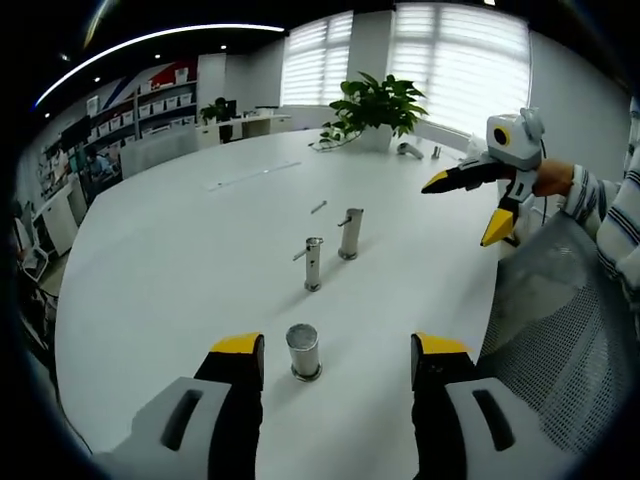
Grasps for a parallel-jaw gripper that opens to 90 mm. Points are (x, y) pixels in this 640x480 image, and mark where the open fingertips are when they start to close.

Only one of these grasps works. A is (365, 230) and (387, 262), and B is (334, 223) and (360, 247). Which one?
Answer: B

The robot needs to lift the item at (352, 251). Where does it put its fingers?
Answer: [[326, 233], [374, 236]]

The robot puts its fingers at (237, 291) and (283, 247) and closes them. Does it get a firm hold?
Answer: No

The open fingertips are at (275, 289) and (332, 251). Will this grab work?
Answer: Yes

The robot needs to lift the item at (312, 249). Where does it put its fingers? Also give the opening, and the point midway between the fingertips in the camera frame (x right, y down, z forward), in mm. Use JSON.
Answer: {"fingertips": [[288, 255], [337, 275]], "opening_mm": 57, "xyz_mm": [-22, 21, 212]}

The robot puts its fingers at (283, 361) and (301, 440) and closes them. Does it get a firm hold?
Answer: No

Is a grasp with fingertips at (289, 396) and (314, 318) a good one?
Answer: Yes

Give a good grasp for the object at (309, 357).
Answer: [[278, 340], [329, 371]]

